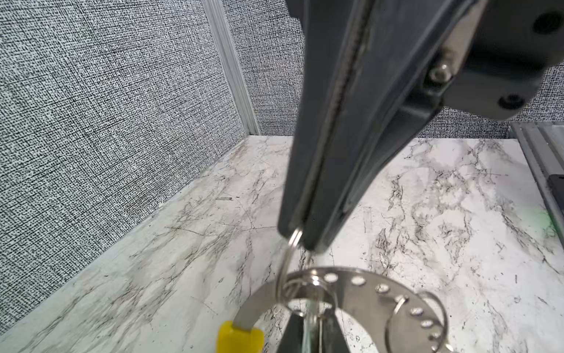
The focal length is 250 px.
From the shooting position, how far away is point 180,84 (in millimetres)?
679

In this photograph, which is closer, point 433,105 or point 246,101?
point 433,105

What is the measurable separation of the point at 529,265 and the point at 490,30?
1.082ft

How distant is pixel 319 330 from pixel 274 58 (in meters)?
0.736

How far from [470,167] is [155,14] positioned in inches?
29.35

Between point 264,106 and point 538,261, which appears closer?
point 538,261

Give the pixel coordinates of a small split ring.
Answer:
(288, 257)

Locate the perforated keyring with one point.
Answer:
(366,284)

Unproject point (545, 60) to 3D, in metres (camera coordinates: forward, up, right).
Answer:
(0.071, 0.035, 0.085)

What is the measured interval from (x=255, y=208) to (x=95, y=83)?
0.388 meters

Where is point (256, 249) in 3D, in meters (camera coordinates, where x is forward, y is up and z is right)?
(0.404, -0.112, -0.039)

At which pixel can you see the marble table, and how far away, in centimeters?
(442, 204), 37.0 centimeters

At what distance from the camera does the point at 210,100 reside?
75.5cm

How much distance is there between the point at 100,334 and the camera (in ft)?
1.173

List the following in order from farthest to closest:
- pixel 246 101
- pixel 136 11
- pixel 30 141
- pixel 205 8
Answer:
pixel 246 101 > pixel 205 8 > pixel 136 11 > pixel 30 141

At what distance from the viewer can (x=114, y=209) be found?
1.844 ft

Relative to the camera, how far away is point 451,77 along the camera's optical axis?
7.7 cm

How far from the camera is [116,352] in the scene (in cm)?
32.8

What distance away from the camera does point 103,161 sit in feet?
1.791

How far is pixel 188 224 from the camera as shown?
50.9cm
